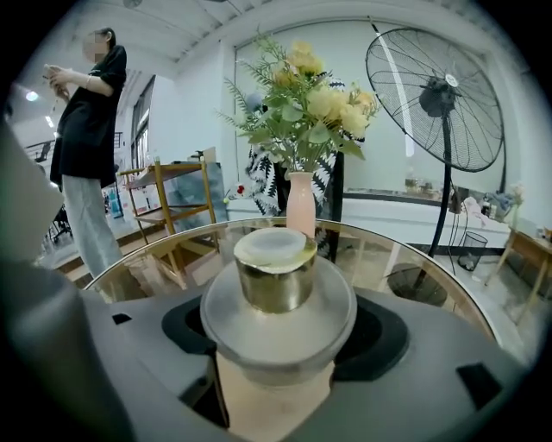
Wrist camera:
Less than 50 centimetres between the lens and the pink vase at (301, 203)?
Yes.

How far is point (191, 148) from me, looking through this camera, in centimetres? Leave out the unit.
139.1

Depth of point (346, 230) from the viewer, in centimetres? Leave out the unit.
29.7

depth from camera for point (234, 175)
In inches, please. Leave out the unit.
56.6

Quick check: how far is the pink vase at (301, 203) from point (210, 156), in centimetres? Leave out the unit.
145.5

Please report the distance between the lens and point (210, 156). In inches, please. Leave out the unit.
49.8

